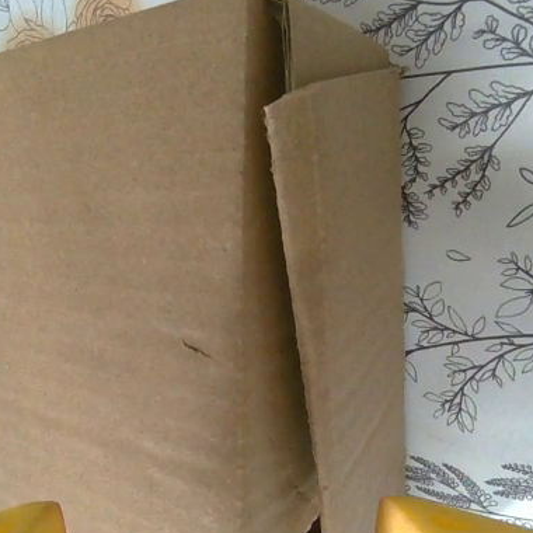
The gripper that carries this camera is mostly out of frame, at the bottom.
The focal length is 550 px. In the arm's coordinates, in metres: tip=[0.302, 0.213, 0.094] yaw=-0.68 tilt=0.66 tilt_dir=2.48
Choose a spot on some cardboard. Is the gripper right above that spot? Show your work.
Cardboard: pixel (44, 310)
Going straight down, the gripper lands at: (261, 484)
Offset right in the image ≈ -0.063 m
Offset up in the image ≈ 0.019 m
Image right, in the arm's axes = (cos(yaw), sin(yaw)) = (cos(-0.68), sin(-0.68)) = (0.778, -0.629)
Image up, in the arm's axes = (-sin(yaw), cos(yaw)) = (0.629, 0.778)
Move = offset right × image right + offset up × image up = -0.063 × (0.778, -0.629) + 0.019 × (0.629, 0.778) = (-0.037, 0.054) m
Goal = tip + move = (0.302, 0.213) + (-0.037, 0.054) = (0.265, 0.267) m
Distance to move = √((-0.037)² + 0.054²) = 0.065 m
Lined up (within 0.02 m)? 0.065 ≥ 0.02, so no
